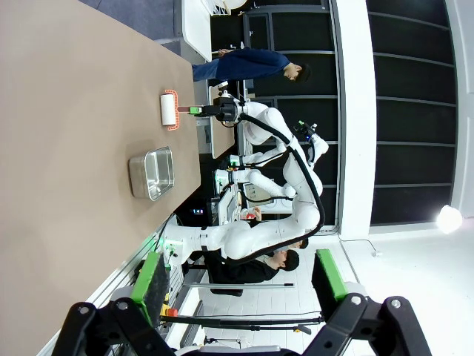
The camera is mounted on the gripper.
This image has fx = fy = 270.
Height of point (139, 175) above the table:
1.4 inches
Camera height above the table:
14.1 inches
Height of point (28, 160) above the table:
0.0 inches
